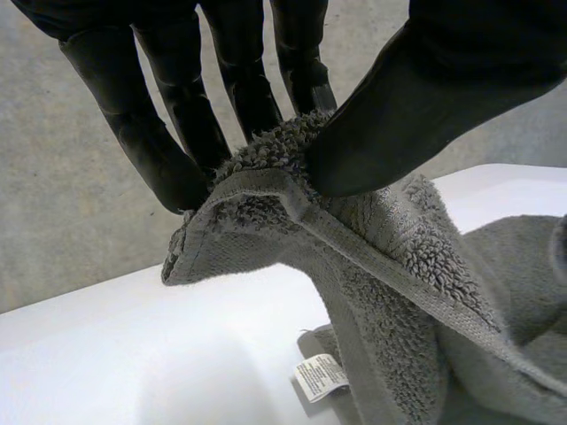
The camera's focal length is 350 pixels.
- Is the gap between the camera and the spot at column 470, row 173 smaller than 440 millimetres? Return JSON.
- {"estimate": false}
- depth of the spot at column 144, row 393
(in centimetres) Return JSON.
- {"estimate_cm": 33.9}
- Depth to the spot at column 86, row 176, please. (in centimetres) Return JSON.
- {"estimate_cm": 61.2}
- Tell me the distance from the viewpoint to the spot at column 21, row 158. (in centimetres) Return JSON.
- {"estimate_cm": 57.3}
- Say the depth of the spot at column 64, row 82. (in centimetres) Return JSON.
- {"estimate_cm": 57.1}
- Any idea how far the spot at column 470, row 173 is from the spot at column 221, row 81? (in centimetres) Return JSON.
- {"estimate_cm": 64.2}
